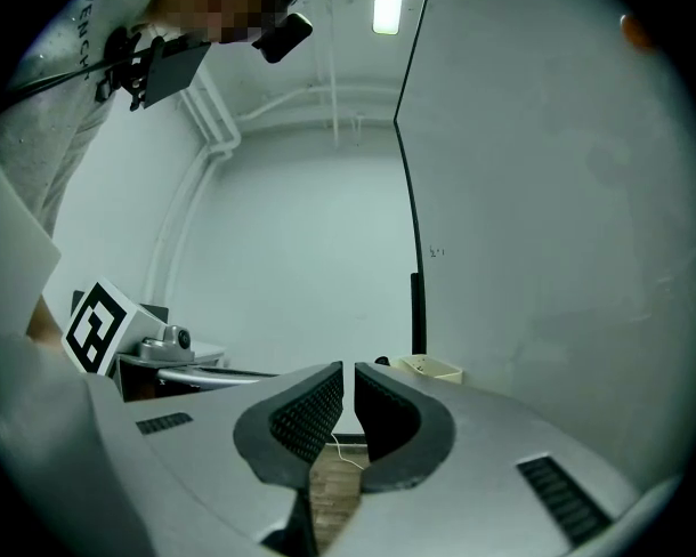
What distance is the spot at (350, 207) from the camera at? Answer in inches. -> I'd estimate 59.9 in.
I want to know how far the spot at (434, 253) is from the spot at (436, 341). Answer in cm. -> I get 15.8 cm.
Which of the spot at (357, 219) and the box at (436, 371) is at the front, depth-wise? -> The box at (436, 371) is closer to the camera.
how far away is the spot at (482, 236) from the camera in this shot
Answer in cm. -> Approximately 18.4 cm.
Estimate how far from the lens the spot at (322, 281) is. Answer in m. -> Its depth is about 1.391 m.
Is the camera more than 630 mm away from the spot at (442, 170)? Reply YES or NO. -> NO
